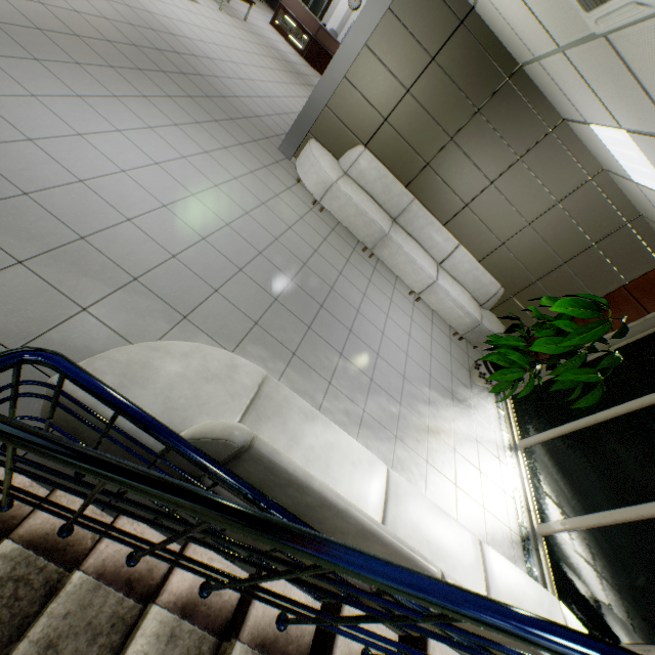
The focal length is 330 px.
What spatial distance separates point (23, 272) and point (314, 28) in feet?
46.5

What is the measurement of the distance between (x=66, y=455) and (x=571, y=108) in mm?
5870

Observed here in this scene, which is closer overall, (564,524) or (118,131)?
(118,131)

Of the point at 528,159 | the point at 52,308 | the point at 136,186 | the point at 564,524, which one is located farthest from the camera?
the point at 528,159

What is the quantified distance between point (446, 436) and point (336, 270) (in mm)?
2790

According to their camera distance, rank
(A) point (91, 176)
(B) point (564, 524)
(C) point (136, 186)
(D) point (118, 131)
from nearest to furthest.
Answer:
1. (A) point (91, 176)
2. (C) point (136, 186)
3. (D) point (118, 131)
4. (B) point (564, 524)

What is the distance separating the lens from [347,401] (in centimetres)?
352

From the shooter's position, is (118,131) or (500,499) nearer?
(118,131)

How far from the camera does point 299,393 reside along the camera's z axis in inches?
125

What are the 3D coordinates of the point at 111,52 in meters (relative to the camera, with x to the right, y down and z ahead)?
(-2.93, -3.71, 4.43)

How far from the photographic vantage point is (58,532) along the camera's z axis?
1414 millimetres

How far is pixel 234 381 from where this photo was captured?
6.74ft

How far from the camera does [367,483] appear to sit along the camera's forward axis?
2.26 meters

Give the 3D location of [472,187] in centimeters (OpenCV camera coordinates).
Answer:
(249, -241, 564)

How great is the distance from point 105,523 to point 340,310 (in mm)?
3489

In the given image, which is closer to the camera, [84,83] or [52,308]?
[52,308]

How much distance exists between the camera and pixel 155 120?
4.19 meters

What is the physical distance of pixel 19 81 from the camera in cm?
315

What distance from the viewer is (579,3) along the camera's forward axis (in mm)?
2104

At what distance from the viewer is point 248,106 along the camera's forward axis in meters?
6.39

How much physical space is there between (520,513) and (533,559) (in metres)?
0.52

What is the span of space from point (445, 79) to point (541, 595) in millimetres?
6398

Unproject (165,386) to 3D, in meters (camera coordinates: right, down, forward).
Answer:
(-0.87, 0.32, 1.75)
